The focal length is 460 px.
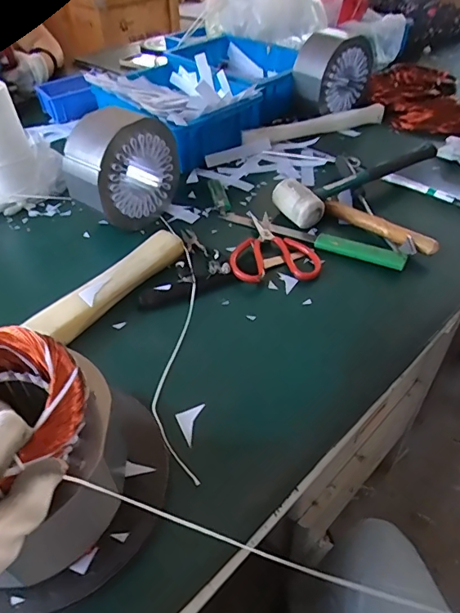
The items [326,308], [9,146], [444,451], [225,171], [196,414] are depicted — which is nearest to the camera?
[196,414]

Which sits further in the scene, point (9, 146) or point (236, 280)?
point (9, 146)

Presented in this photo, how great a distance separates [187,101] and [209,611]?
950 millimetres

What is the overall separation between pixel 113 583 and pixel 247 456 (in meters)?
0.148

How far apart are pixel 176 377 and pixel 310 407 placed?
140 millimetres

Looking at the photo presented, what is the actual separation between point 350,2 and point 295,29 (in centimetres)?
15.9

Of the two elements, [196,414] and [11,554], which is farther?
[196,414]

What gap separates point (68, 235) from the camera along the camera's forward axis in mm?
658

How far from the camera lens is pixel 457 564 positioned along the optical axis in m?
0.964

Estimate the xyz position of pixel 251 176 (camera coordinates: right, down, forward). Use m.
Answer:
(0.035, -0.217, 0.762)

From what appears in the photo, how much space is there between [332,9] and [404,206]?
520mm

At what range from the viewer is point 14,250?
0.640 metres

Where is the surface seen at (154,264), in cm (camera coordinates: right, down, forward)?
(-9.5, -5.3, 57.5)

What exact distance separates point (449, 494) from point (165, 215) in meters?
0.934

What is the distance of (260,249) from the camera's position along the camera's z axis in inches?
23.82

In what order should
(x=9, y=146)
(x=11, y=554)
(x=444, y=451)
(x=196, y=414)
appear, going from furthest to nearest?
(x=444, y=451) > (x=9, y=146) > (x=196, y=414) > (x=11, y=554)

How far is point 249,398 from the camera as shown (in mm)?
456

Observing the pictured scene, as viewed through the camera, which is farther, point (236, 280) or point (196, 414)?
point (236, 280)

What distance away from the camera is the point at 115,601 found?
12.72 inches

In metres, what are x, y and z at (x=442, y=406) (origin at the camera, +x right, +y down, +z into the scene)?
(0.577, 0.272, 1.243)

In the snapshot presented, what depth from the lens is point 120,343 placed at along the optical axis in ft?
1.620

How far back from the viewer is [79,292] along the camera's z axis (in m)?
0.519

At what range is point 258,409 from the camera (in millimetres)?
451
